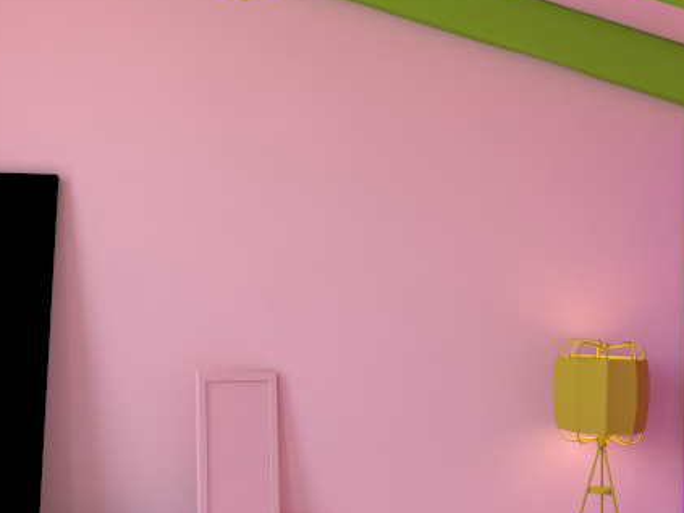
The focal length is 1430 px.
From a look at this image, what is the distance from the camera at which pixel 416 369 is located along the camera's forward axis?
714 centimetres

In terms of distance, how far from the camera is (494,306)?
719cm

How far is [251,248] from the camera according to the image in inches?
278

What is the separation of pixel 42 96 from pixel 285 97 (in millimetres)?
1187

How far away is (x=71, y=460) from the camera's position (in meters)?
6.95

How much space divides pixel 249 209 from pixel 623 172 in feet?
6.22

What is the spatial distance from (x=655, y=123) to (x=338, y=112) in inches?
63.7

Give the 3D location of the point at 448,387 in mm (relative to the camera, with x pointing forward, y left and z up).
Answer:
(7159, -528, -646)

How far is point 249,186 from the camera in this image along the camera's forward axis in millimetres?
7051

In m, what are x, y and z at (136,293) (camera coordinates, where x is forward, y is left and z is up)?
(6.99, 1.00, -0.18)

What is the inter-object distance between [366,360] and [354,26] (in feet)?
5.43

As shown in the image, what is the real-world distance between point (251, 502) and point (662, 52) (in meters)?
2.99

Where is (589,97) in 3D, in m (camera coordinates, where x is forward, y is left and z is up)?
(7.24, -1.25, 0.80)

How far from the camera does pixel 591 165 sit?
7245 mm

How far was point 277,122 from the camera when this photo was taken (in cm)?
707

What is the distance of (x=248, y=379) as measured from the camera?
6.96 meters

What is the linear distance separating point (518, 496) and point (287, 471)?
1.16 meters

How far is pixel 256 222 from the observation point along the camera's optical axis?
7055 millimetres
